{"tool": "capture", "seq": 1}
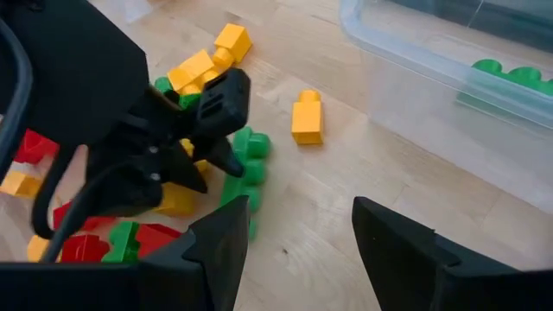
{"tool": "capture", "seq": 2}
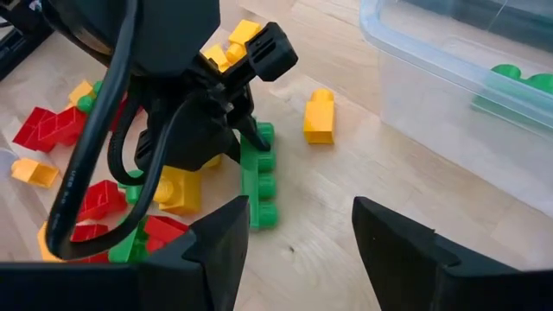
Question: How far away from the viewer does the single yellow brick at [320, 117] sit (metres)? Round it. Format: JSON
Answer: {"answer_m": 0.30}

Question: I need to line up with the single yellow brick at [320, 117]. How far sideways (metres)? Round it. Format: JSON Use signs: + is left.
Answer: {"left_m": -0.03}

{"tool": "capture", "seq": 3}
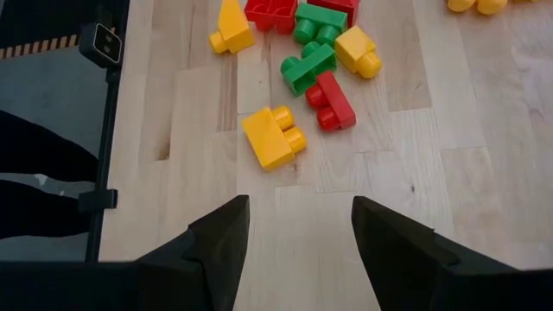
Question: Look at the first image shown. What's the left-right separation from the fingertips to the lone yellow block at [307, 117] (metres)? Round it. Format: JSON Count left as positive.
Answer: {"left_m": -0.02}

